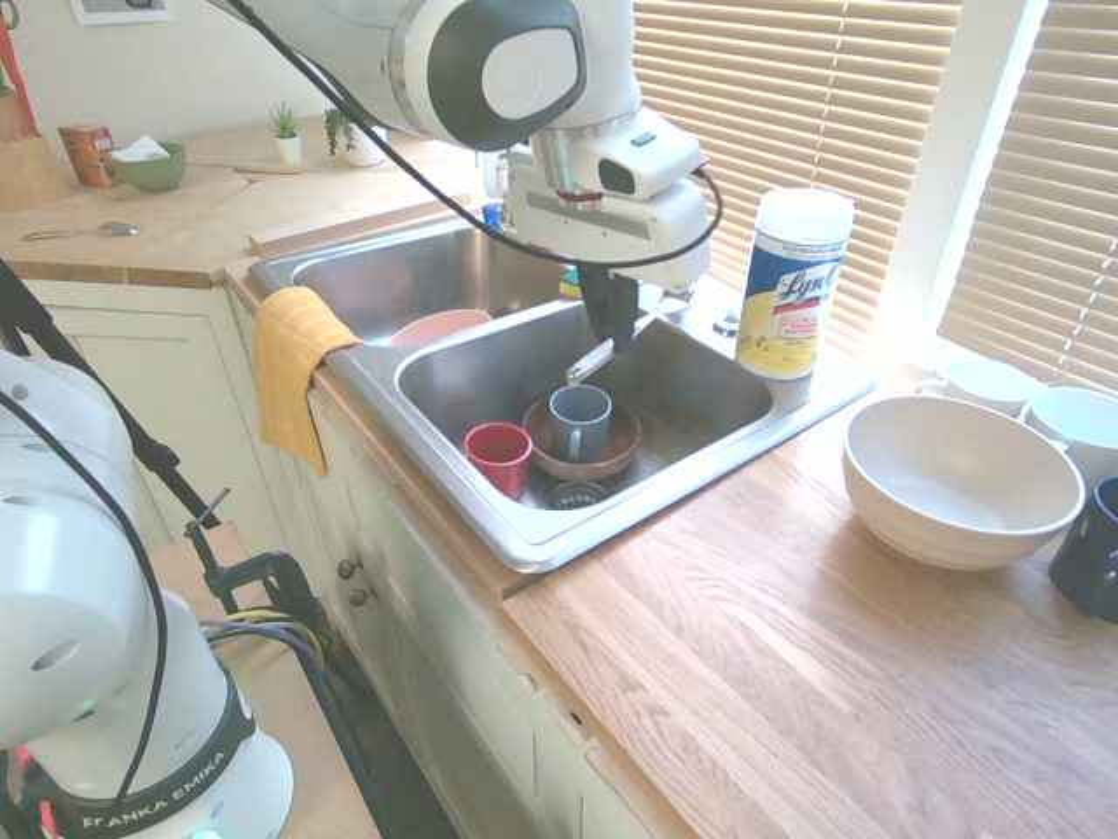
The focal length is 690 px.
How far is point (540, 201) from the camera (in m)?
0.592
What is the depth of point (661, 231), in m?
0.495
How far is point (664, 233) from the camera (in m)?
0.491
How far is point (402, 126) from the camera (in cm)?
47.0
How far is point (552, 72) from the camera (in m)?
0.414
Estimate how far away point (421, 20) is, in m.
0.399
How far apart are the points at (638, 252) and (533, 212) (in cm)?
12.2
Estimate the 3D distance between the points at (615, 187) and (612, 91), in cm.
6.2
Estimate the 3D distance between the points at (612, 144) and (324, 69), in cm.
20.0
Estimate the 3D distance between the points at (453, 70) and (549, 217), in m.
0.209
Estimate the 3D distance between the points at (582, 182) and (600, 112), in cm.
4.9
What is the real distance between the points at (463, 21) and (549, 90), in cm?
6.2
